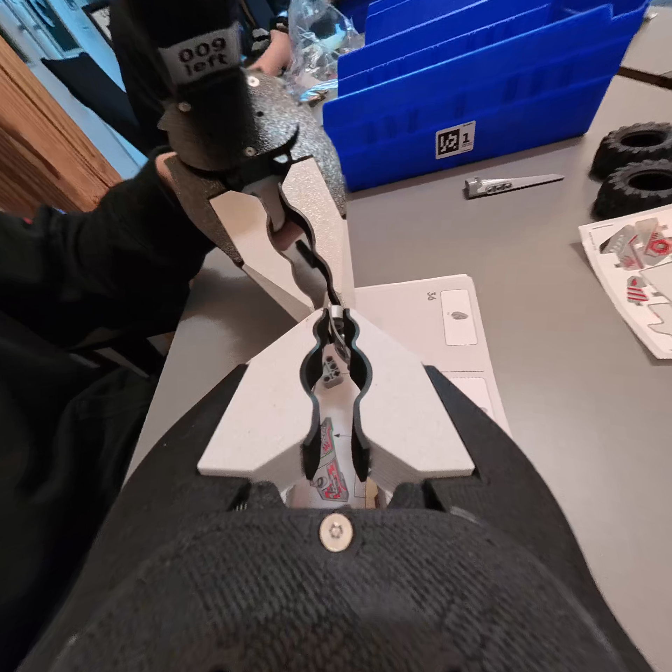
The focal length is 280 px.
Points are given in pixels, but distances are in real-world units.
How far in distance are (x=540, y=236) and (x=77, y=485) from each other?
0.43 m

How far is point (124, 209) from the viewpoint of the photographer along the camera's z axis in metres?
0.25

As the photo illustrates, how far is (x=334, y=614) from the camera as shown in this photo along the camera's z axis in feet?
0.13

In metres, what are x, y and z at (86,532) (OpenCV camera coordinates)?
(-0.188, 0.147, 0.212)

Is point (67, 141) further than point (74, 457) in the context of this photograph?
Yes

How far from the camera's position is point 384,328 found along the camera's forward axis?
22.9 centimetres

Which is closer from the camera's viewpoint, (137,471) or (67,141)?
(137,471)

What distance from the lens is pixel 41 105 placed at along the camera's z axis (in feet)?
1.85

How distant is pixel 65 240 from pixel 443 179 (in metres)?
0.41

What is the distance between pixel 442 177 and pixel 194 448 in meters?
0.38

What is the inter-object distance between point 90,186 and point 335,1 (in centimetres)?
109.4

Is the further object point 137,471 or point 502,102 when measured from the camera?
point 502,102

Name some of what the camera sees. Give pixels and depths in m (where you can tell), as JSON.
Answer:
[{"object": "grey holed block", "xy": [330, 371], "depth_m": 0.216}, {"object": "sticker sheet", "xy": [636, 283], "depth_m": 0.191}, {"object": "plastic bag", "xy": [320, 47]}]

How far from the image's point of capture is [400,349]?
0.336 ft

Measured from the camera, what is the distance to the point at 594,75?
0.860ft

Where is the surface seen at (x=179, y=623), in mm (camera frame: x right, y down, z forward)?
(-22, 41, 40)

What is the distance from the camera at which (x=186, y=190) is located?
15.4 centimetres

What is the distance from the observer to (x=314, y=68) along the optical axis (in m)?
0.74
